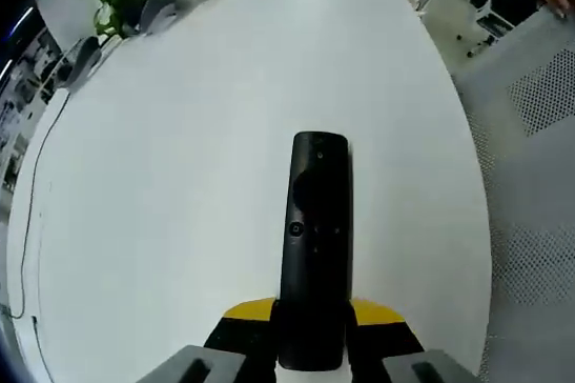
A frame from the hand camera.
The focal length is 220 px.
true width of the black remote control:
3.5 cm
